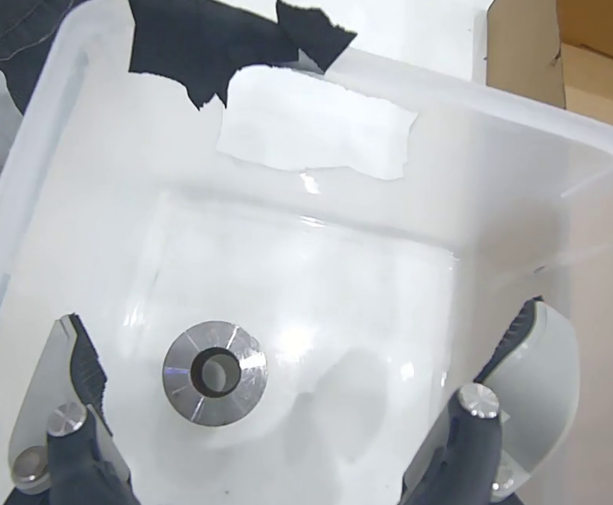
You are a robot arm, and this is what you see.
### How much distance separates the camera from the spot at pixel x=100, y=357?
The distance between the lens and the spot at pixel x=100, y=357 is 16.9 cm.

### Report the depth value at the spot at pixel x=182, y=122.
The spot at pixel x=182, y=122 sits 15.6 cm from the camera.

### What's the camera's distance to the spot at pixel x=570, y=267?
The spot at pixel x=570, y=267 appears at a camera distance of 14.5 cm.

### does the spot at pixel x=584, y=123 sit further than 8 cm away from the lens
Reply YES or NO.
YES

